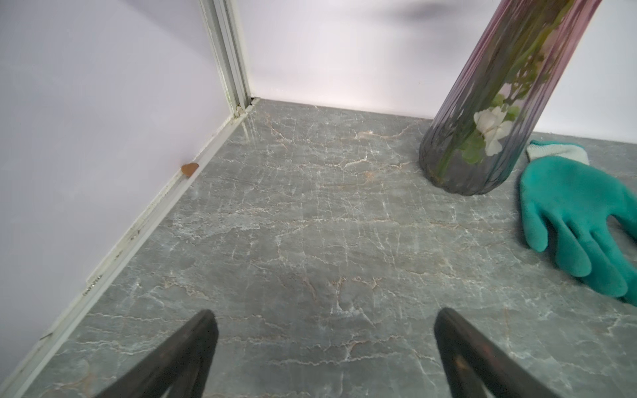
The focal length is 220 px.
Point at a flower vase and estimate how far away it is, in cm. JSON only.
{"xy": [474, 141], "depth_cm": 23.3}
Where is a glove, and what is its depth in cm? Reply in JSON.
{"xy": [569, 194], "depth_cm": 25.3}
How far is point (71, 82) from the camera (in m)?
0.214
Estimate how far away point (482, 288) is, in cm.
20.1
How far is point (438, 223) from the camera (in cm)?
24.6
